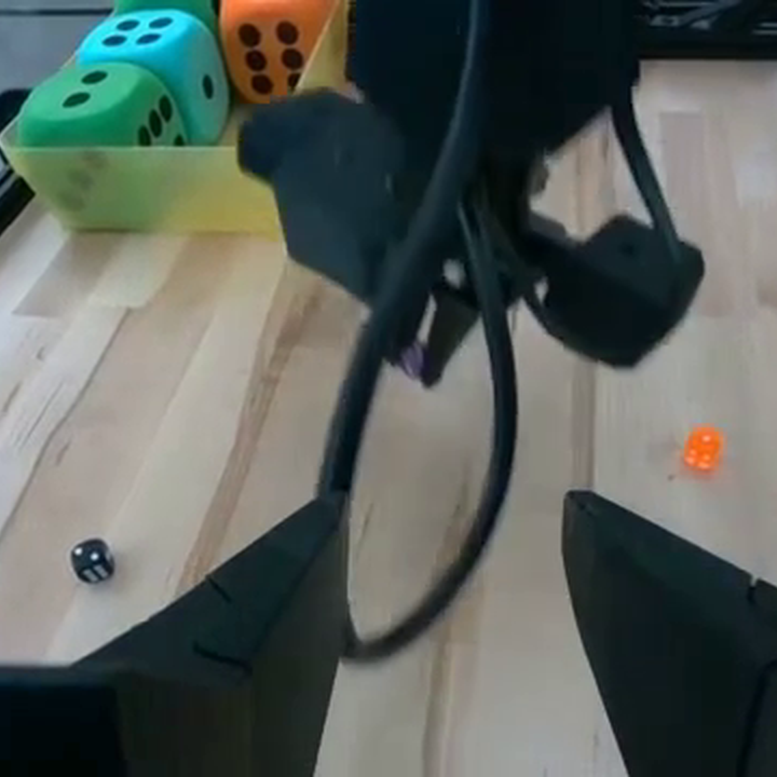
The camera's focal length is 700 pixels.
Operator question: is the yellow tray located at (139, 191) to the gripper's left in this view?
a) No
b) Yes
b) Yes
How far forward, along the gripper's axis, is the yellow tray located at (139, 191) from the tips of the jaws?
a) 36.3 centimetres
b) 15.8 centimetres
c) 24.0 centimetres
a) 36.3 centimetres
